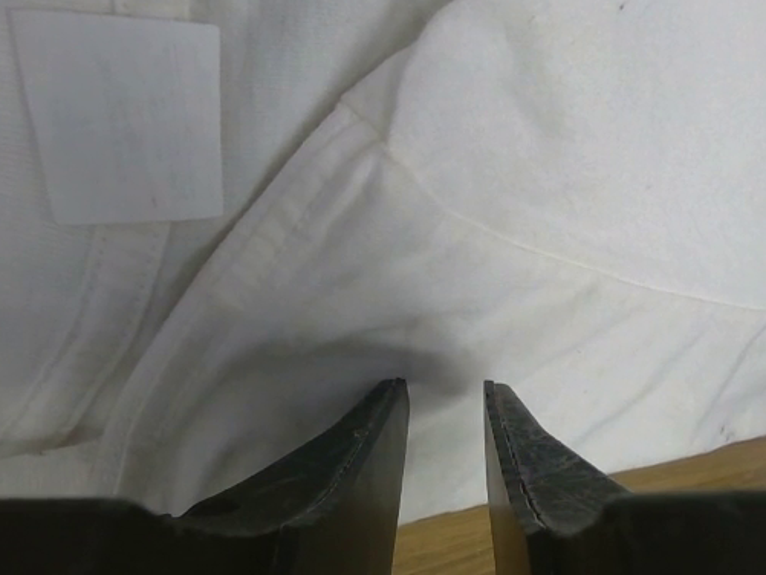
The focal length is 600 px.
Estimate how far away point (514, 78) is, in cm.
11.5
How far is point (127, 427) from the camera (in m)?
0.117
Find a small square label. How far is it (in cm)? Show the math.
Location: (121, 89)
Opposite edges: (115, 16), (120, 221)
Span in pixels = √((120 - 115)² + (221 - 16)²) = 205 px
Real span ≈ 3.2 cm
Distance from the camera = focal length × real span / span in pixels = 600 × 3.2 / 205 = 9.4 cm
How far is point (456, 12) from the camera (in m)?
0.103
